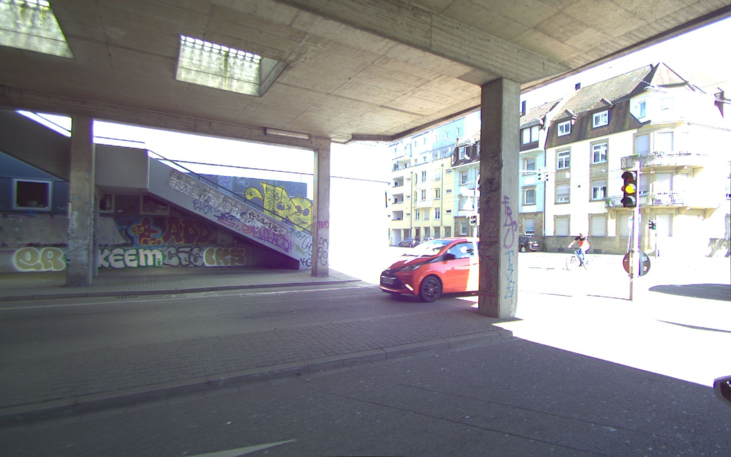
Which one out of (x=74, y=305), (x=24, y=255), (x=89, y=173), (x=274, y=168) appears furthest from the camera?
(x=274, y=168)

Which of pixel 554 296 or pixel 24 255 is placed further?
pixel 24 255

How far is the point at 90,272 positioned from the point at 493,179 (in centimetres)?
1223

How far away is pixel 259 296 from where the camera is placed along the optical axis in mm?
9108

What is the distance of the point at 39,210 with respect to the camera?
12462mm

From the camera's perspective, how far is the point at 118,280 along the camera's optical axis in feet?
35.7

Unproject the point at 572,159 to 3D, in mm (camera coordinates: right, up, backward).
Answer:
(21030, 7057, -38554)

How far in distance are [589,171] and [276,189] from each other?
33376 mm

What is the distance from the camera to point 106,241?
13347mm

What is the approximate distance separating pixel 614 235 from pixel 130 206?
38134 mm

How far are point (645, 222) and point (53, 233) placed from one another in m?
40.3

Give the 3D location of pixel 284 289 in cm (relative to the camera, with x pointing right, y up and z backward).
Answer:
(-232, -154, -1034)

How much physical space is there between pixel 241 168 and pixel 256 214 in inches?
105

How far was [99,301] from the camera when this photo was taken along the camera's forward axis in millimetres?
8360

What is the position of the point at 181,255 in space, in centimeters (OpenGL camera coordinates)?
(-723, -91, -1455)

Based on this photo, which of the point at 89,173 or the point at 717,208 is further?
the point at 717,208

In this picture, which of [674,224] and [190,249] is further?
[674,224]

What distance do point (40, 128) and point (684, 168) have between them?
4250 cm

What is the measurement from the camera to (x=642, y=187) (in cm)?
3317

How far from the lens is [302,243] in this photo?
15064mm

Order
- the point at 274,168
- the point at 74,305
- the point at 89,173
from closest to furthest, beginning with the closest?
the point at 74,305, the point at 89,173, the point at 274,168

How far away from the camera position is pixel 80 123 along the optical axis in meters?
10.1

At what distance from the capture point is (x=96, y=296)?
916cm
